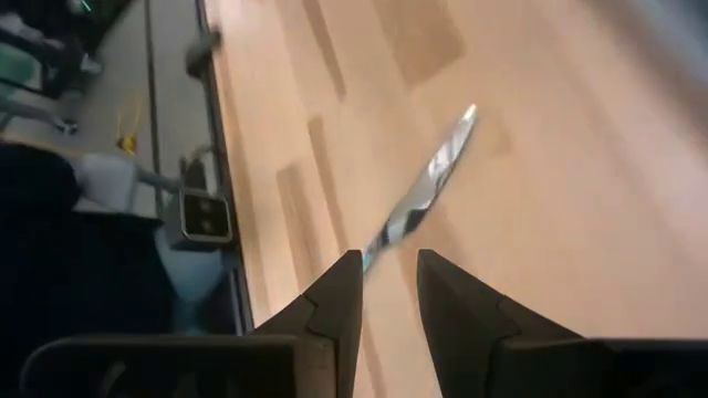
Tell which is farther away: the knife located at (426, 181) or pixel (685, 378).
The knife located at (426, 181).
How far does pixel (59, 363) lie from the point of view of this shot?
~36 millimeters.
From this vantage point, how far off is pixel (321, 153)?
~288 millimeters.
Would you say pixel (630, 147) is behind pixel (483, 121), depth-wise, from the camera's view? Yes or no?
No.
What distance separates pixel (136, 69) from the camera?
~1820 millimeters.
If I'm looking through this camera, how far away is pixel (587, 223)?
~182 millimeters.
